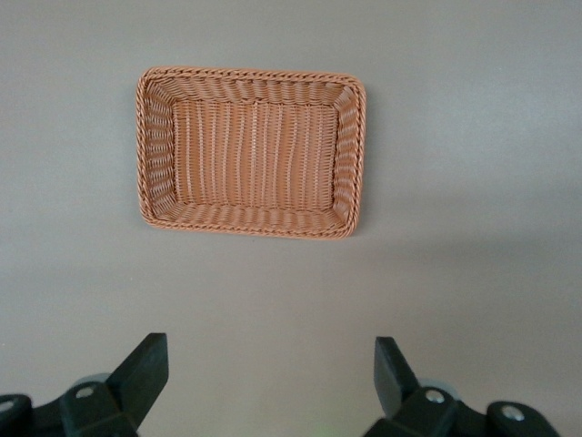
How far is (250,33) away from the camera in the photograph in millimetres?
560

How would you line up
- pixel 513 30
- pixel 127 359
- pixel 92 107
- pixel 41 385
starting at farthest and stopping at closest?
pixel 41 385, pixel 92 107, pixel 513 30, pixel 127 359

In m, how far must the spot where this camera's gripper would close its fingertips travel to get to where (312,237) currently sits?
0.392

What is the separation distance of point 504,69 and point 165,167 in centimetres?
56.7

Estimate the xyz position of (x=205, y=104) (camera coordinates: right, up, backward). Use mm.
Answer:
(-145, 194, -578)

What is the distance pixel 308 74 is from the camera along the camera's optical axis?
0.509m

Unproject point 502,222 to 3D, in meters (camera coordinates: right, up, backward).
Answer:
(0.348, 0.000, -0.585)

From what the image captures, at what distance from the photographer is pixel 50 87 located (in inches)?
23.10

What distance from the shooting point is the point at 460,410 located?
10.3cm

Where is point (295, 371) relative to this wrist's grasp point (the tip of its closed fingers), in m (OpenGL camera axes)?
(0.013, -0.210, -0.476)

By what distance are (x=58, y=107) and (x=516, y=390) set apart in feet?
3.075

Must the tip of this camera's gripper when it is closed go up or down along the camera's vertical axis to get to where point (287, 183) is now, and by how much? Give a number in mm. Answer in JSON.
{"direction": "up", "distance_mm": 128}

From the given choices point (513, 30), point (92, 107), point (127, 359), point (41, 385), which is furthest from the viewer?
point (41, 385)

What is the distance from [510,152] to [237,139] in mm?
446

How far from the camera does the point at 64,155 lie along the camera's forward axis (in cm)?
60.2

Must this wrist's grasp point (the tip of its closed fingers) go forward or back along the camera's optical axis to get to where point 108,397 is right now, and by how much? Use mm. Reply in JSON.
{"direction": "back", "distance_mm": 61}

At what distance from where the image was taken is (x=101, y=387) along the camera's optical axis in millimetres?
108

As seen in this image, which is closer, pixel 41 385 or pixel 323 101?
pixel 323 101

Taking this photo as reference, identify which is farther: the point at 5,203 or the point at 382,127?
the point at 5,203

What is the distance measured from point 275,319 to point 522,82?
561 millimetres

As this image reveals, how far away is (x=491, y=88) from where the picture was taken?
55.5cm

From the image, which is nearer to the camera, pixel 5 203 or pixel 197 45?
pixel 197 45

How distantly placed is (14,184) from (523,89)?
86.9 cm

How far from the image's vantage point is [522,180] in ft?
1.880

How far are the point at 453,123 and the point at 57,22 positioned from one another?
66.4 centimetres

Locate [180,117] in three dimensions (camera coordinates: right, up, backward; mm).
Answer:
(-188, 174, -584)

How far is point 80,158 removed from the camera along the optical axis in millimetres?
602
